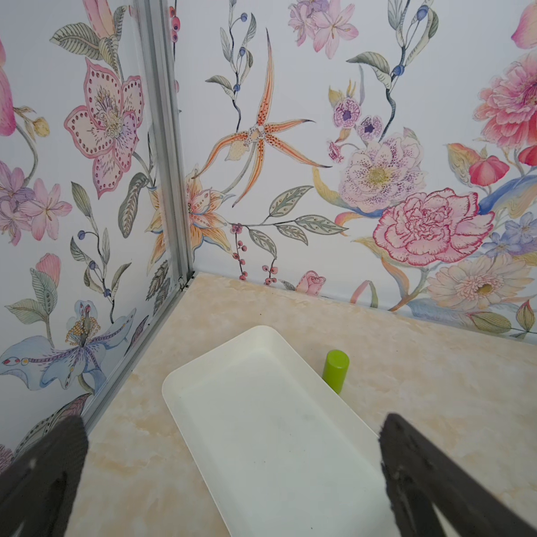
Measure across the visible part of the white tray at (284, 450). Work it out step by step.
True size ≈ 19.1 cm
Edges: (208, 488), (357, 415)
Apparent size = √((357 - 208)² + (488 - 415)²) = 166 px
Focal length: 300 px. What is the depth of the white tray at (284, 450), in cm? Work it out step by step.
Distance from the camera = focal length · true size / apparent size = 300 · 19.1 / 166 = 34.5 cm
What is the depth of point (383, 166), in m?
0.461
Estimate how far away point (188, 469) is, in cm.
35.2
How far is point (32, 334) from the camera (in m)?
0.355
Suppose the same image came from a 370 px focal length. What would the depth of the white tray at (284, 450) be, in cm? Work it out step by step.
Distance from the camera = focal length · true size / apparent size = 370 · 19.1 / 166 = 42.6 cm
